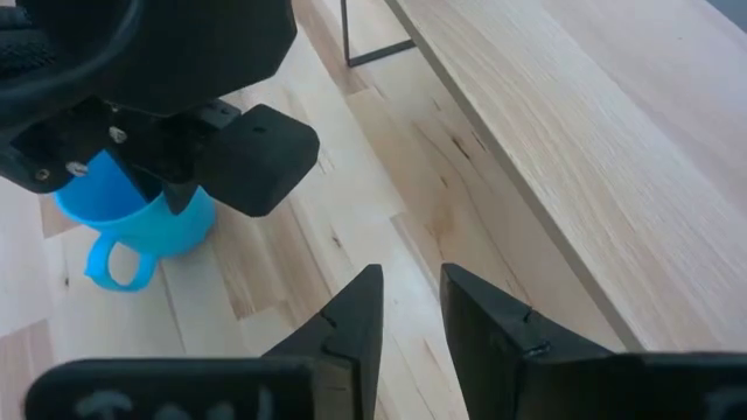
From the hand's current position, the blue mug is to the left.
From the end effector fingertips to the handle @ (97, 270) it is twenty-four centimetres.
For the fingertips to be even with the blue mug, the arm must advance sixteen centimetres.
